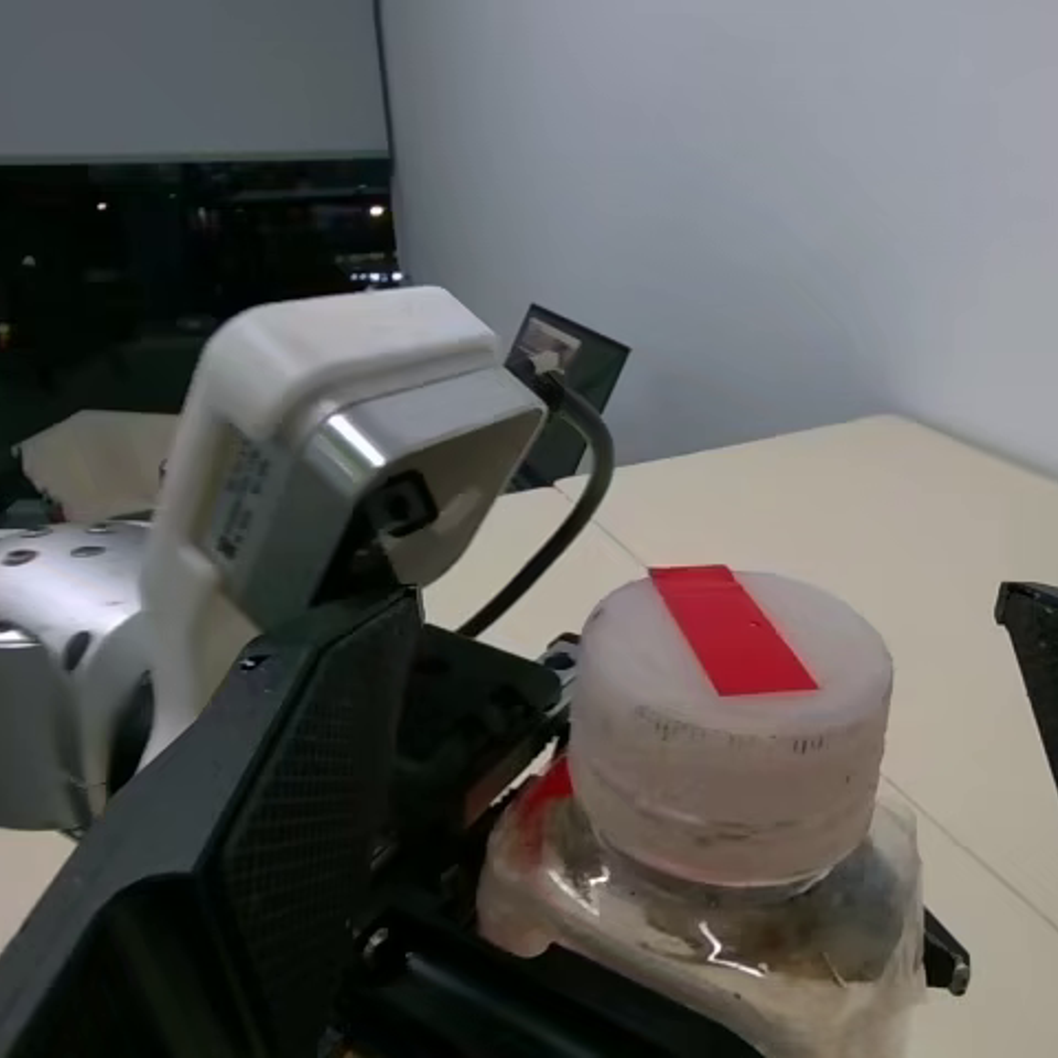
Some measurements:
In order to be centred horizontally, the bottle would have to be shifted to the left.
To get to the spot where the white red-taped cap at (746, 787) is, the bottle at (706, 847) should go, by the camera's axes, 0.004 meters to the right, 0.008 meters up and 0.004 meters back.
